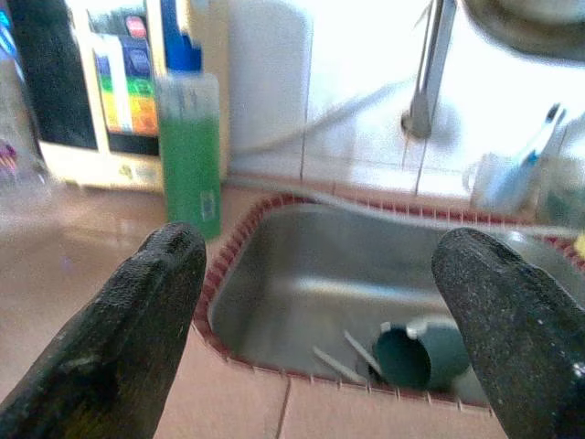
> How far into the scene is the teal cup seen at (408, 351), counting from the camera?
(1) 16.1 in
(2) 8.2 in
1
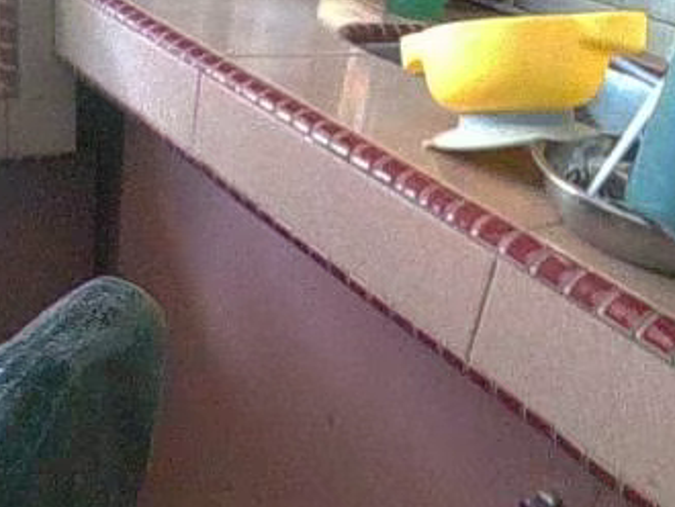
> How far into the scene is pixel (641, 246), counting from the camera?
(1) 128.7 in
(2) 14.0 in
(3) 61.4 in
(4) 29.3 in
2
